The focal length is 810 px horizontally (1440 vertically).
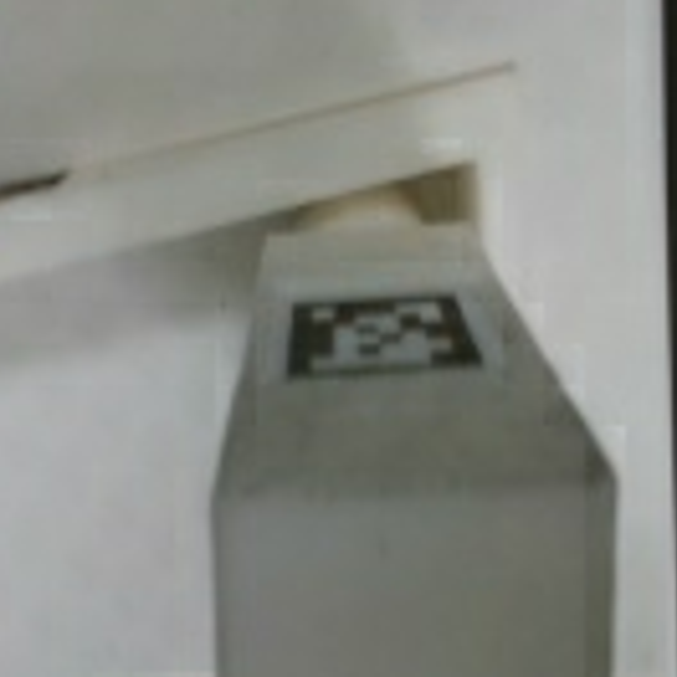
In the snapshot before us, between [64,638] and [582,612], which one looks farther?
[64,638]

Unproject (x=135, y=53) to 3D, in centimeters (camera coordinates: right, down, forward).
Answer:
(-2.9, -2.3, 11.6)

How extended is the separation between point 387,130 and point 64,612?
89mm

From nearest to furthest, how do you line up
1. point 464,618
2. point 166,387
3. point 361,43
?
point 464,618 < point 361,43 < point 166,387

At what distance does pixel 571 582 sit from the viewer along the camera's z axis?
0.198ft

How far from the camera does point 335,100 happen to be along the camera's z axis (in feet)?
0.379

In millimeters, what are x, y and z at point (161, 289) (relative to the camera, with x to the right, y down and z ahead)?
(-32, -5, 148)

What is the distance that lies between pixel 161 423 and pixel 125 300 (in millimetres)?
15

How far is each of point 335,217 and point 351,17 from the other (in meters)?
0.019

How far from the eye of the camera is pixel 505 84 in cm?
11.3

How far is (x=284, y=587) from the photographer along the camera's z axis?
0.195ft

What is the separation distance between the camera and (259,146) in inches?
4.61

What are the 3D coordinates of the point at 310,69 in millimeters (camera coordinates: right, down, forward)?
(-4, -22, 115)

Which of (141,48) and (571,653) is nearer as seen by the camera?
(571,653)

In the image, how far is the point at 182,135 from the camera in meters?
0.118

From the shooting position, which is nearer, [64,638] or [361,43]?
[361,43]

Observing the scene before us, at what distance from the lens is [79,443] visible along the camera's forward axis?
0.154 metres

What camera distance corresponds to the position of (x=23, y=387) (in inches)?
6.01

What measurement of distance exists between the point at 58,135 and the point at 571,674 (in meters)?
0.088

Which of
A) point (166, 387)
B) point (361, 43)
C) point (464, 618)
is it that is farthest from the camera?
point (166, 387)

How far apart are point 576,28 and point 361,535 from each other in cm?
6.9

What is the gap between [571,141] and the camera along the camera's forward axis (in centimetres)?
11.4
